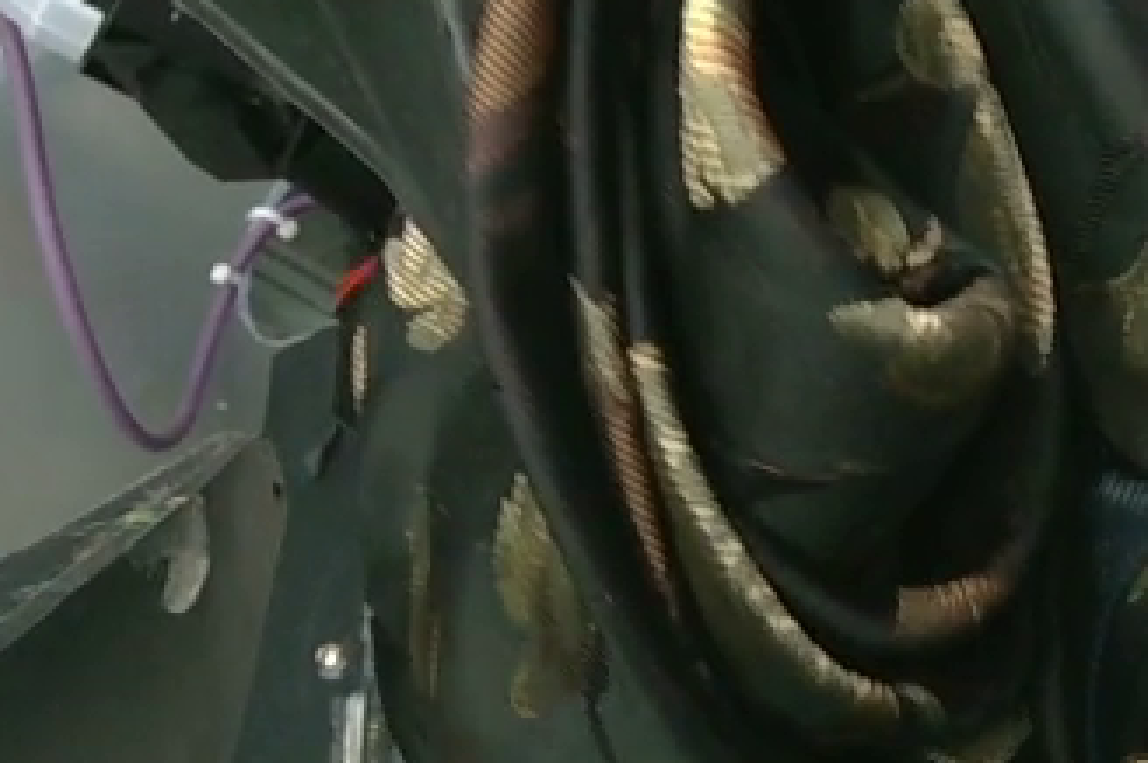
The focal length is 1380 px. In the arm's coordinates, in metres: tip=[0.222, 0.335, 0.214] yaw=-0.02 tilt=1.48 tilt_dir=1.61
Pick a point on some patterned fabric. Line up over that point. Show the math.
Patterned fabric: at (869, 376)
Where the gripper would land: (625, 458)
Gap right in the image: about 0.046 m
Gap up in the image: about -0.023 m, after correcting for the viewing angle (in raw pixels, the point is above the landing spot)
Image right, in the arm's axes = (cos(yaw), sin(yaw)) = (cos(-0.02), sin(-0.02)) = (1.000, -0.020)
Image up, in the arm's axes = (-sin(yaw), cos(yaw)) = (0.020, 1.000)
Move = gap right * image right + gap up * image up = 0.046 * (1.000, -0.020) + (-0.023) * (0.020, 1.000) = (0.046, -0.024) m
Goal = tip + move = (0.222, 0.335) + (0.046, -0.024) = (0.268, 0.311) m
Length of the move = sqrt(0.046^2 + (-0.024)^2) = 0.052 m
Lined up to begin with (within 0.02 m)? 0.052 >= 0.02, so no
